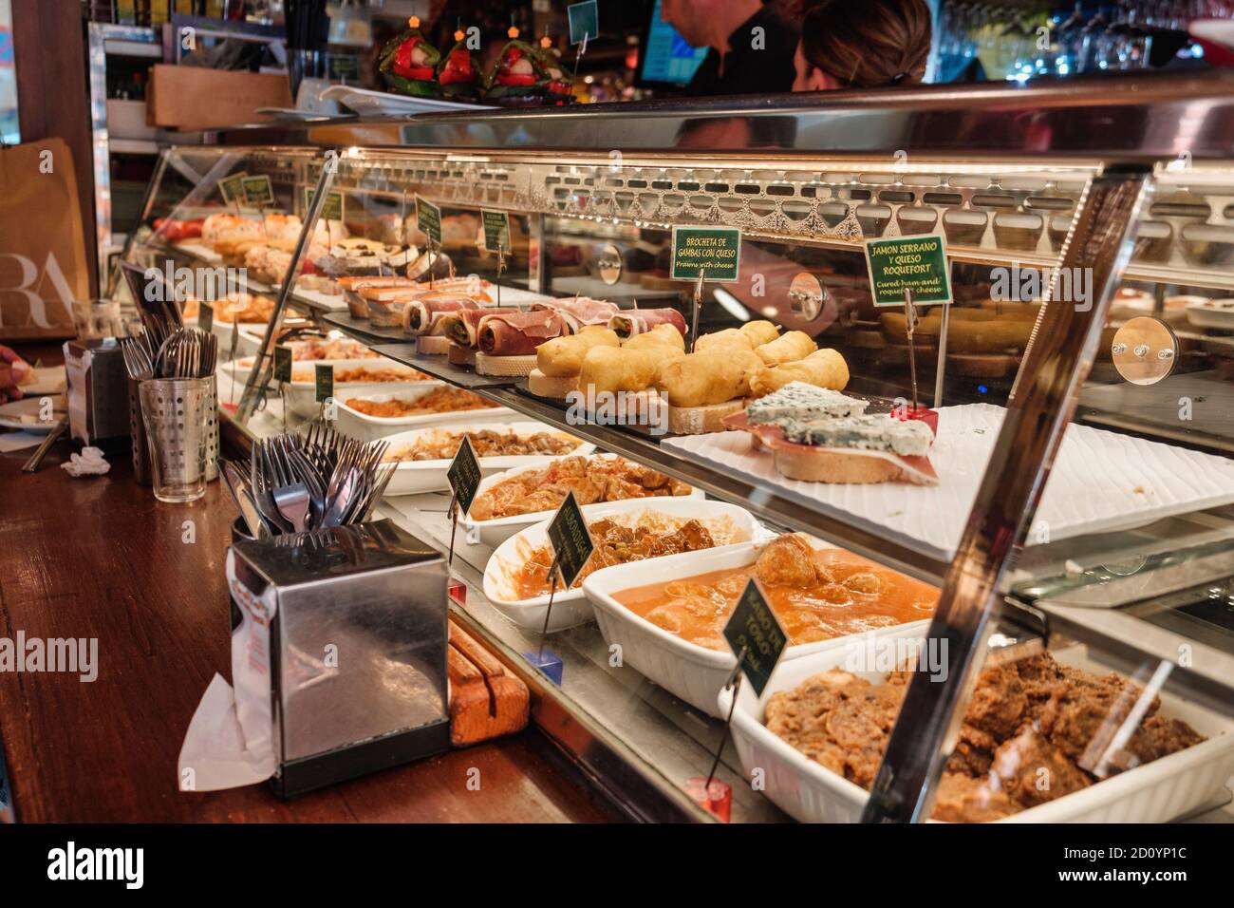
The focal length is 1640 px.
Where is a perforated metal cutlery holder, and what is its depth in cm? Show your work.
Position in the image: (180, 426)
Edge pixels: (173, 378), (190, 481)
Size in the image = √((190 - 173)² + (481 - 378)²) = 104 px
Real size ≈ 10.0 cm
Distance from the camera = focal length · real size / size in the image = 1640 · 10.0 / 104 = 157.7 cm
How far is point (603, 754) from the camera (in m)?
1.038
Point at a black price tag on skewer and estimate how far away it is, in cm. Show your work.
Position in the image: (461, 484)
Edge pixels: (451, 563), (468, 438)
Size in the image = √((468 - 451)² + (563 - 438)²) = 126 px
Real size ≈ 9.7 cm
Distance from the camera = focal length · real size / size in the image = 1640 · 9.7 / 126 = 126.3 cm
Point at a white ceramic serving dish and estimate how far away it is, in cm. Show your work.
Position in the image: (666, 646)
Edge pixels: (583, 582), (921, 621)
Size in the image = √((921 - 583)² + (621 - 582)²) = 340 px
Real size ≈ 23.1 cm
Distance from the camera = focal length · real size / size in the image = 1640 · 23.1 / 340 = 111.4 cm
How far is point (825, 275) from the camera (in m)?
1.387
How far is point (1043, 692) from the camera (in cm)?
101.1
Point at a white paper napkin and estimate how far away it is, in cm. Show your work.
Position in the image: (237, 709)
Edge pixels: (217, 788), (234, 556)
Size in the image = √((234 - 217)² + (788 - 556)²) = 233 px
Real size ≈ 14.9 cm
Distance from the camera = focal length · real size / size in the image = 1640 · 14.9 / 233 = 104.9 cm
